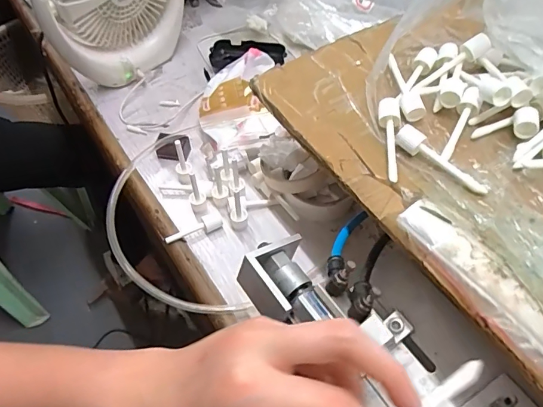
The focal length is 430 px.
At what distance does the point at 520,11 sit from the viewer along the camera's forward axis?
0.33m

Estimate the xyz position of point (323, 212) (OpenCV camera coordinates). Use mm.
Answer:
(58, 10, 477)

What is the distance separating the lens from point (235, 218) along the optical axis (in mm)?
474

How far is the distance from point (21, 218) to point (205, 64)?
104.6 cm

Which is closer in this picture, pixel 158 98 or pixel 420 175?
pixel 420 175

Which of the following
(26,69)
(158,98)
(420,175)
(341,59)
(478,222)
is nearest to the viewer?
(478,222)

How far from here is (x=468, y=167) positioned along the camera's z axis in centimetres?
35.0

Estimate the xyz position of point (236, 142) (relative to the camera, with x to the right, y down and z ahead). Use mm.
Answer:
(-43, -75, 523)

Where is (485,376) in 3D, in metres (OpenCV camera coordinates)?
(0.166, 0.134, 0.331)

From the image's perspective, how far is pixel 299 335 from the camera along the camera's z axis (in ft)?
0.63

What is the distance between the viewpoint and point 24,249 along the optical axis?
138.5 cm

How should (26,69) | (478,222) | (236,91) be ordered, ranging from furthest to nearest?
(26,69), (236,91), (478,222)

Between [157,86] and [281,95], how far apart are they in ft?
0.92

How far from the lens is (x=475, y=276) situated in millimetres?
283

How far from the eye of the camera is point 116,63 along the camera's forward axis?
1.972 ft

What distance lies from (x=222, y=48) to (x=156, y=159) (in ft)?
0.74

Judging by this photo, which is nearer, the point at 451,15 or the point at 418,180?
the point at 418,180

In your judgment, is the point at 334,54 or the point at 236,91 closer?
the point at 334,54

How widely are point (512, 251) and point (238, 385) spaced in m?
0.23

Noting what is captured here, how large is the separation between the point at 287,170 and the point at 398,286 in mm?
185

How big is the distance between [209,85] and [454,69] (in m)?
0.33

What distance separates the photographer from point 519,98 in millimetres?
355

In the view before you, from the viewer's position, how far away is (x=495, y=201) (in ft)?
1.08
